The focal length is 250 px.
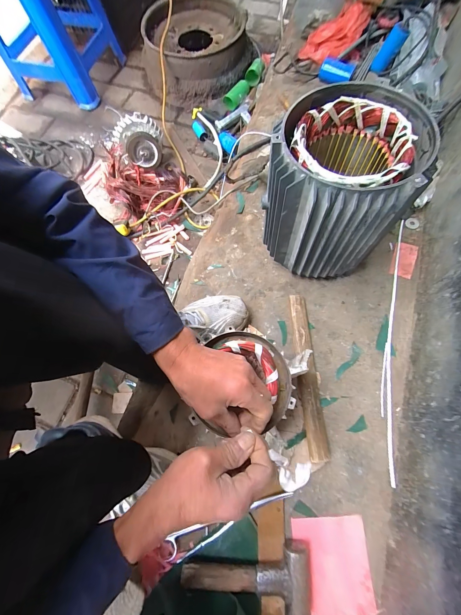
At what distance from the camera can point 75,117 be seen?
107.9 cm

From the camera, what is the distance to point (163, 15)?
113.8 cm

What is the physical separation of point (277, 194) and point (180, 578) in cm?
63.5

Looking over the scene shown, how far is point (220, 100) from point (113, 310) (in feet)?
3.709

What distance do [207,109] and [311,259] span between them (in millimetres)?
940

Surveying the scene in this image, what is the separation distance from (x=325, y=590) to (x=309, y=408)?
0.923ft

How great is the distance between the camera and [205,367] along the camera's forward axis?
0.941 feet

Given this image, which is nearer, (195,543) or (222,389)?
(222,389)

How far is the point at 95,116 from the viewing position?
3.441 feet

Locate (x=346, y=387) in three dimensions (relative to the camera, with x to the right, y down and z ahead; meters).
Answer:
(0.236, 0.162, 0.513)

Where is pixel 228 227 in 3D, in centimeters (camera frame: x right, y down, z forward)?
(-0.6, -21.1, 66.7)

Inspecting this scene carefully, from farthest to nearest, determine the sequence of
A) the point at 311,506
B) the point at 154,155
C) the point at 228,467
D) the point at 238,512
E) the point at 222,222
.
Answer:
the point at 154,155, the point at 222,222, the point at 311,506, the point at 228,467, the point at 238,512

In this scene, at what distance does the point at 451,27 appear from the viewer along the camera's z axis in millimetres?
771

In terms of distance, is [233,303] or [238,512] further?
[233,303]

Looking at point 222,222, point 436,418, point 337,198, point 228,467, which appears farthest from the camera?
point 222,222

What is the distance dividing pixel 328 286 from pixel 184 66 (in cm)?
103.2

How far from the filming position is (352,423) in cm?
49.1

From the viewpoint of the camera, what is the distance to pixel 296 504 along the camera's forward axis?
45.0 cm

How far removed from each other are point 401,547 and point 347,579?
0.352 ft

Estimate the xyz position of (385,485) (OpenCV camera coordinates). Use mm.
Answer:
(282, 323, 460)

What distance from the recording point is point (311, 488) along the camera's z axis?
18.00 inches

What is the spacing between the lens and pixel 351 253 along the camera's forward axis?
482mm

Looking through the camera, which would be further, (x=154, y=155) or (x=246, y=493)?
(x=154, y=155)
